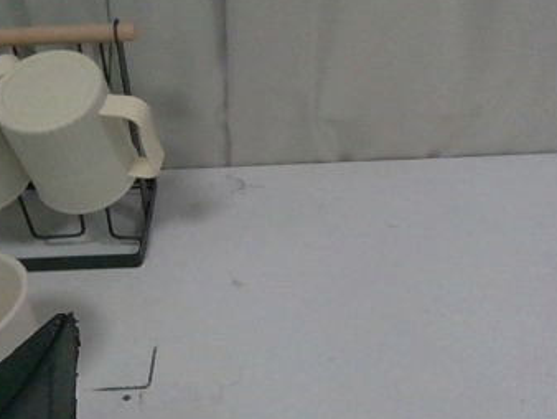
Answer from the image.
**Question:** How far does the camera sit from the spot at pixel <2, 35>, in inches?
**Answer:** approx. 19.0 in

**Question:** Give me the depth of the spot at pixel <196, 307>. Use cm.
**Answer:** approx. 49.1 cm

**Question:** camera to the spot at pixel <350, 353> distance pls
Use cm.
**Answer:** approx. 45.1 cm

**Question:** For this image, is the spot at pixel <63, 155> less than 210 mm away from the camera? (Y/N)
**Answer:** N

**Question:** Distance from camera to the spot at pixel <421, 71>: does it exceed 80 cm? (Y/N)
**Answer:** N

